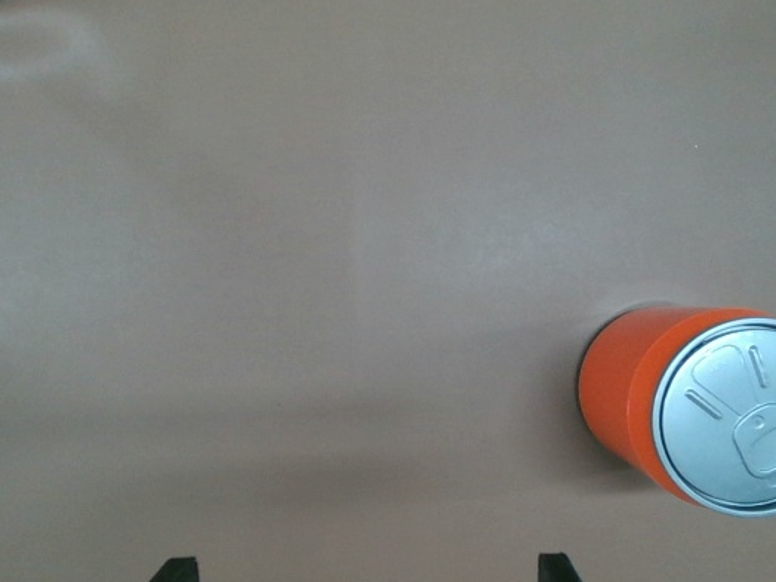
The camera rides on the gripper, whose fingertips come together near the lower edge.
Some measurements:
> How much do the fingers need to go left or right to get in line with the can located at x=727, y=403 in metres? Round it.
right 0.27 m
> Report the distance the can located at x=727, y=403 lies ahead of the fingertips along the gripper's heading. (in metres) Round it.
0.30 m
